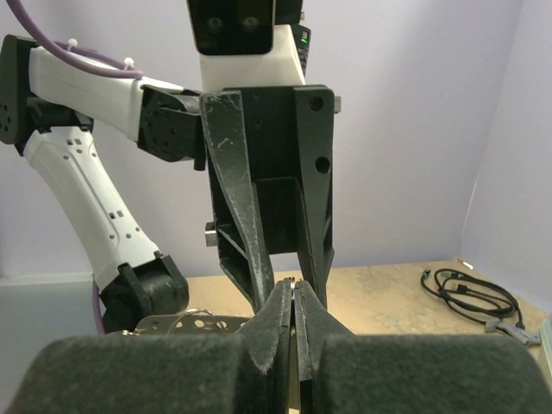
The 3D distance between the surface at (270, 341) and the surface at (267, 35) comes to 16.4 centimetres.
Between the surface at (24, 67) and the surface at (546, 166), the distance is 89.6 centimetres.
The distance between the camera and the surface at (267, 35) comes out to 19.5 centimetres.
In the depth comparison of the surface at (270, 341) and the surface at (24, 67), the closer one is the surface at (270, 341).
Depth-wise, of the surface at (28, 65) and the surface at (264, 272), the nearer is the surface at (264, 272).
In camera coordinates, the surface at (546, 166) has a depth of 74.3 centimetres.
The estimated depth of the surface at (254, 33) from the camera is 19.3 centimetres.
